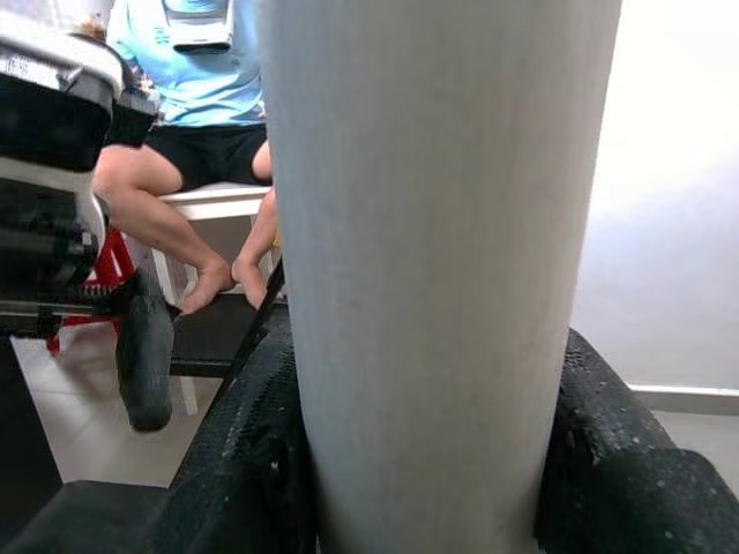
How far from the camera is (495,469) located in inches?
2.27

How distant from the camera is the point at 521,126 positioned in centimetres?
5.0

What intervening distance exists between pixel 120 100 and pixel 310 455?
0.533ft

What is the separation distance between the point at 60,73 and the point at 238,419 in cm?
14.7

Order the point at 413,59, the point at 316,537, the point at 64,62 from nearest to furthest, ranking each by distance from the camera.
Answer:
the point at 413,59
the point at 316,537
the point at 64,62

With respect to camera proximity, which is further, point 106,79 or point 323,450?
point 106,79

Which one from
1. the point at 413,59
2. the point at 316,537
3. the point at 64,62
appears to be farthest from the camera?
the point at 64,62

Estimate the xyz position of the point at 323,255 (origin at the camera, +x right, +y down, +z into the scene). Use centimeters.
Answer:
(-0.6, -0.3, 5.4)

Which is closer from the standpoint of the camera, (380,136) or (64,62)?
(380,136)

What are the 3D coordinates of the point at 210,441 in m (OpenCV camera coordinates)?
(-0.022, 0.022, 0.061)

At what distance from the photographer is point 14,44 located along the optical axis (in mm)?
140

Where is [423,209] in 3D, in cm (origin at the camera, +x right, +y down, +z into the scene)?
(0.6, -0.8, 5.1)

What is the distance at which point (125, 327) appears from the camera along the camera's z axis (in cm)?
18.3

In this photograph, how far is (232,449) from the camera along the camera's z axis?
5.9cm

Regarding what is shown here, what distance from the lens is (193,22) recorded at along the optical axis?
0.956 metres

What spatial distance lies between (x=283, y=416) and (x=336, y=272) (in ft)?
0.077

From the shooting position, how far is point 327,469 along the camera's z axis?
0.203 ft

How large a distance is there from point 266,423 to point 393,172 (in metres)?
0.037

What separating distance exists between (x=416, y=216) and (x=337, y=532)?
0.152ft

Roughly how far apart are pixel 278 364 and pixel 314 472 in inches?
0.67

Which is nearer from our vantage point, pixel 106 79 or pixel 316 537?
pixel 316 537

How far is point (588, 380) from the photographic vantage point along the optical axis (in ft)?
0.218

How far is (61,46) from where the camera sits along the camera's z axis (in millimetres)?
151
